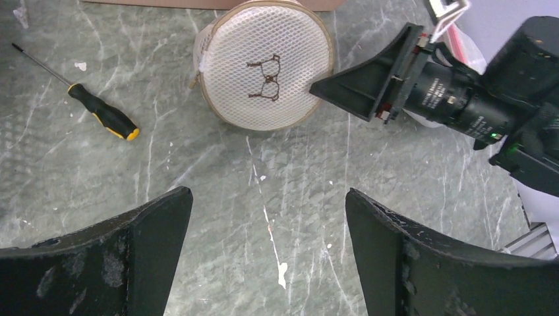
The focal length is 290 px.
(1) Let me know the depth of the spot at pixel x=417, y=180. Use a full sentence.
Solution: Measured from the camera, the spot at pixel x=417, y=180 is 517 mm away.
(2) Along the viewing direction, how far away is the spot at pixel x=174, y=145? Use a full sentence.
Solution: The camera's distance to the spot at pixel x=174, y=145 comes out to 358 mm.
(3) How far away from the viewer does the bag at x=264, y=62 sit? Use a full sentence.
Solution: From the viewpoint of this photo, the bag at x=264, y=62 is 319 mm away.
